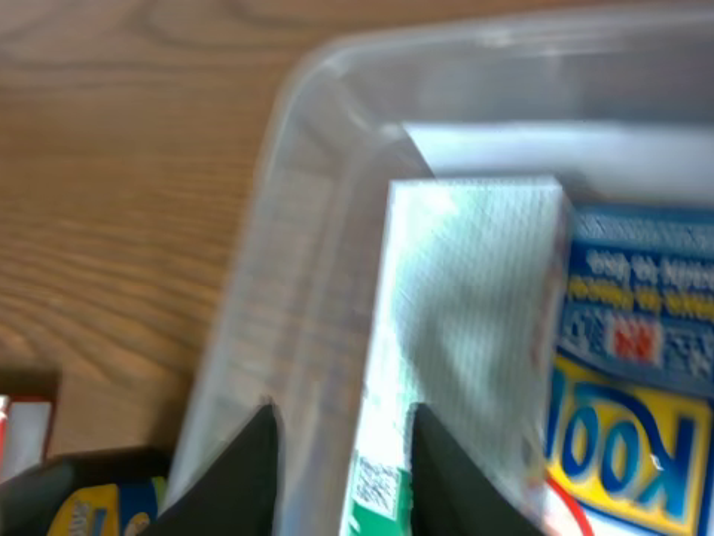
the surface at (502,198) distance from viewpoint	139 millimetres
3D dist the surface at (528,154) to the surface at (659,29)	94 millimetres
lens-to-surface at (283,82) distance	265 millimetres
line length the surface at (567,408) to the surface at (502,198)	59 millimetres
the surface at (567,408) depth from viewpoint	124 millimetres
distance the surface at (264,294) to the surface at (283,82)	119 millimetres
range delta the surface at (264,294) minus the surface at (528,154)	89 millimetres
